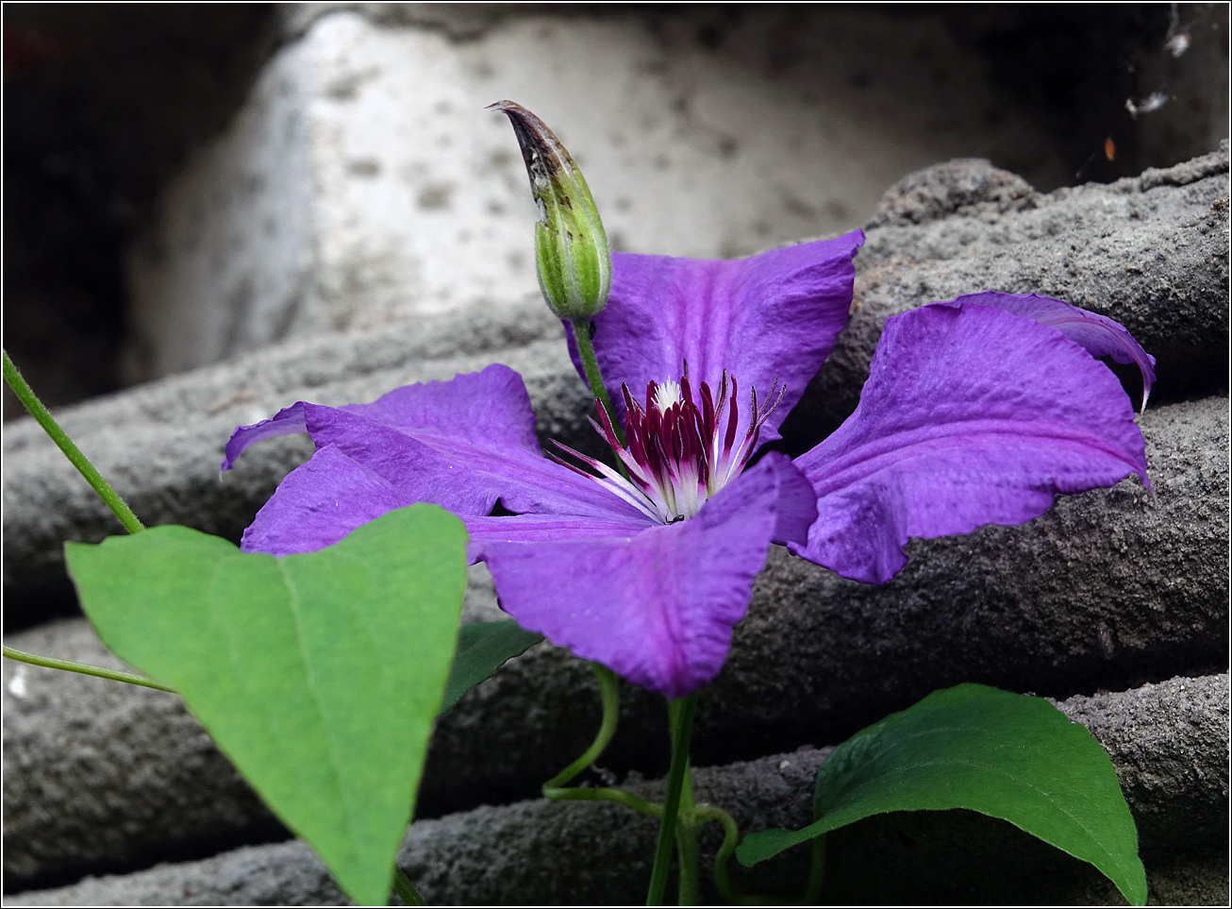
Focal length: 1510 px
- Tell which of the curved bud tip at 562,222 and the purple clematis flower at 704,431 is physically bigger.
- the purple clematis flower
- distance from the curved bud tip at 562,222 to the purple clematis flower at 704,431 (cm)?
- ~3.4 cm
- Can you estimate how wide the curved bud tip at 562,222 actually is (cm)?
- ~0.9 cm
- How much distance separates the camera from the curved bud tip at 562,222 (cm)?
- ~20.5 cm
